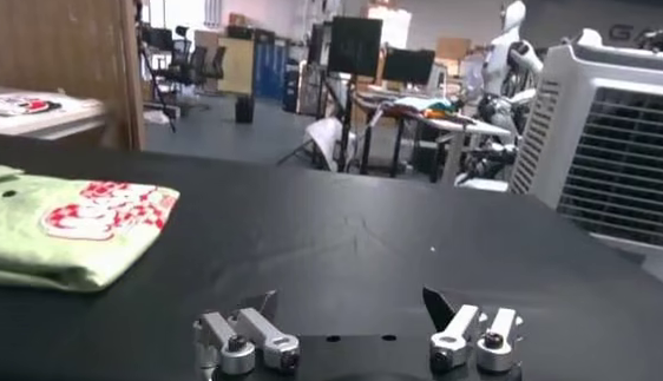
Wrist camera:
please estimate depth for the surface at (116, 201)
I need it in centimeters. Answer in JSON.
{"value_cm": 47.5}

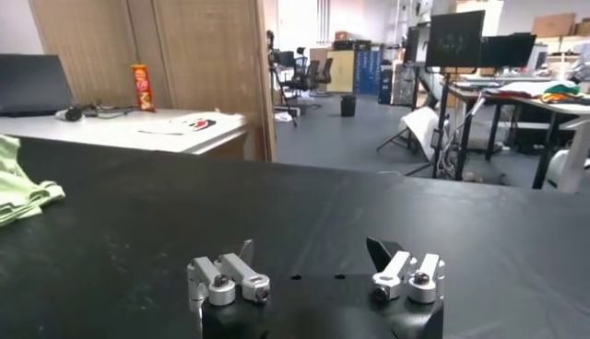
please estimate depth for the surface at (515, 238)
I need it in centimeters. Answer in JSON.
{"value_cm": 39.8}

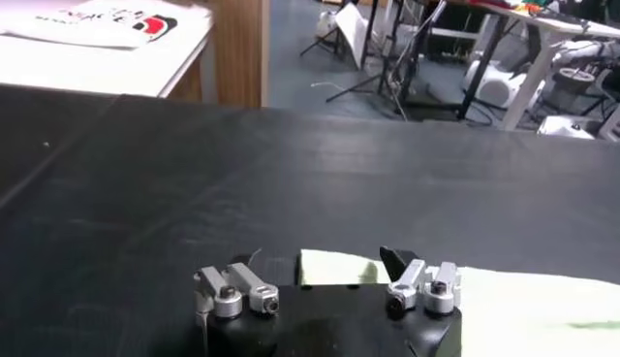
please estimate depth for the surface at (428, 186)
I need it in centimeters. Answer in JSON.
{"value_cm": 31.4}

